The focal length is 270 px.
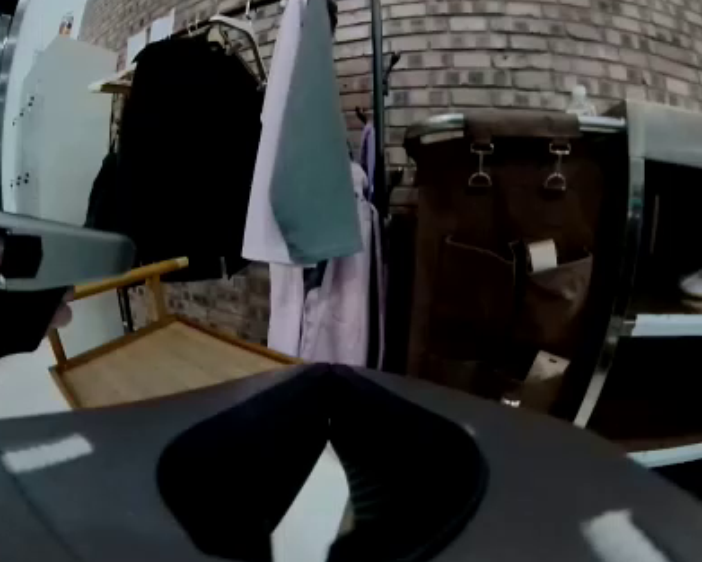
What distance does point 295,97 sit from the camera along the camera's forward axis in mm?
338

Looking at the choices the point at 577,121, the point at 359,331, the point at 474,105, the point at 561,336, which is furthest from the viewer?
the point at 474,105

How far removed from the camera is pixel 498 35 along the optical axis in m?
0.534

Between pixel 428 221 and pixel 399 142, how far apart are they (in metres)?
0.443

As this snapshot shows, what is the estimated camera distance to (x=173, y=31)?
0.788 meters

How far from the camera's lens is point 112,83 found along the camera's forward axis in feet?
1.647

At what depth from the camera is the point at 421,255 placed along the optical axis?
435 mm

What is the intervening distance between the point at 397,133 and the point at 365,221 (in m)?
0.403

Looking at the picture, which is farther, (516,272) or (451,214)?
(451,214)

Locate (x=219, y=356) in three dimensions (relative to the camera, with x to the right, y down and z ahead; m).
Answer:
(-0.230, 0.140, 0.457)

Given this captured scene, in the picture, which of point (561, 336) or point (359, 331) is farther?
point (359, 331)

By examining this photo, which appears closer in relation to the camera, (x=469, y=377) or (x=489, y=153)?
(x=489, y=153)

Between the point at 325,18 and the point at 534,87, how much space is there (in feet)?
2.063

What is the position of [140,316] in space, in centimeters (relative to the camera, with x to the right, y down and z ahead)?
(-120.6, 25.2, 134.8)

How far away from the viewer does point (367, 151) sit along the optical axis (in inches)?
21.06

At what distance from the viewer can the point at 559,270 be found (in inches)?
11.53

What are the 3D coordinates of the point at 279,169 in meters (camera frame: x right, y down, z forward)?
(-0.107, -0.163, 0.370)

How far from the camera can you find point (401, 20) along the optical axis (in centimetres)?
59.1

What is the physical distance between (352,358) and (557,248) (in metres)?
0.378

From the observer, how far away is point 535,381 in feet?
1.228

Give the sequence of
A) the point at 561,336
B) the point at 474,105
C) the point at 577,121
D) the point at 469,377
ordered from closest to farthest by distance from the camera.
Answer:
the point at 577,121
the point at 561,336
the point at 469,377
the point at 474,105

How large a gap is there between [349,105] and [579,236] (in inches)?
28.07

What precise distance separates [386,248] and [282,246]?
247 mm
